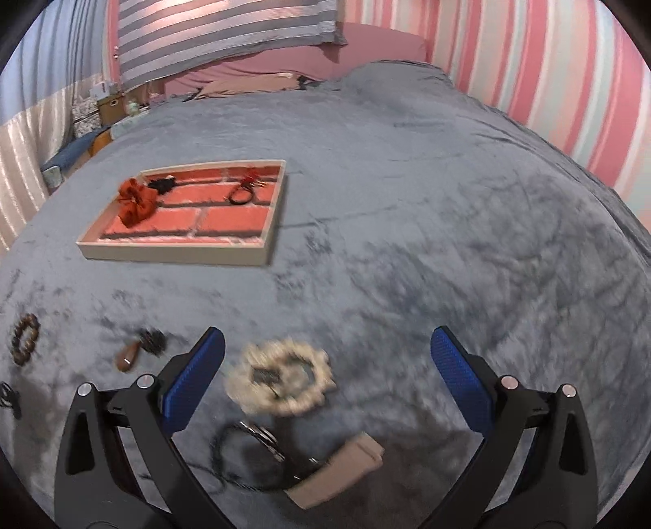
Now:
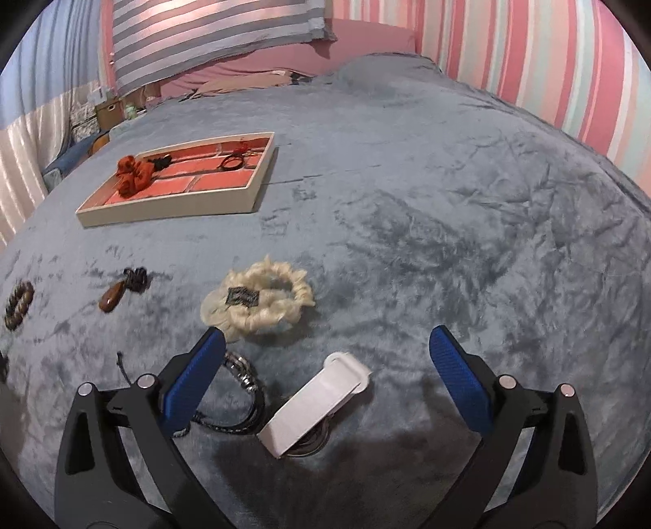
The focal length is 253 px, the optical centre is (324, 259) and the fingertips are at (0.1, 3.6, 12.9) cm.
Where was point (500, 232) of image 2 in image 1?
[506, 295]
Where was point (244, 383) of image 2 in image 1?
[271, 451]
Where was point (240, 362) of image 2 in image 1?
[269, 437]
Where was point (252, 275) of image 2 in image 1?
[276, 357]
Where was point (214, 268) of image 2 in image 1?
[232, 334]
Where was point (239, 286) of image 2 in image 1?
[263, 366]
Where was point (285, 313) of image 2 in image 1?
[310, 401]
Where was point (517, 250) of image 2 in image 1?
[520, 313]
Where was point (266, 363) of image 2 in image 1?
[290, 433]
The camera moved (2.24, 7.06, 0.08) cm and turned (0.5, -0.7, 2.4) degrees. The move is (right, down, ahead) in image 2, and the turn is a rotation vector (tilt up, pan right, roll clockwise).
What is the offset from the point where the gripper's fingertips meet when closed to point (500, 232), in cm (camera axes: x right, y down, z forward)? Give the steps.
In image 1: (506, 295)
Lens distortion: too large to triangulate
Estimated depth ≈ 25.4 cm
Right of the camera ≈ 21.5 cm
Down from the camera ≈ -3.2 cm
From the fingertips = (right, down, depth) - fingertips = (21.5, -3.2, 25.4) - (0.1, 3.6, 12.9) = (21.4, -6.8, 12.5) cm
If I closed now, would that point be between the fingertips? no
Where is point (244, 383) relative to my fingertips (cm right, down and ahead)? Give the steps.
In image 1: (271, 451)
Lens distortion: too large to triangulate
Estimated depth ≈ 15.0 cm
Right of the camera ≈ -5.5 cm
Down from the camera ≈ 8.4 cm
From the fingertips = (right, down, depth) - fingertips = (-5.5, 8.4, 15.0) - (0.1, 3.6, 12.9) = (-5.6, 4.8, 2.1) cm
If I closed now, would that point be between the fingertips? no
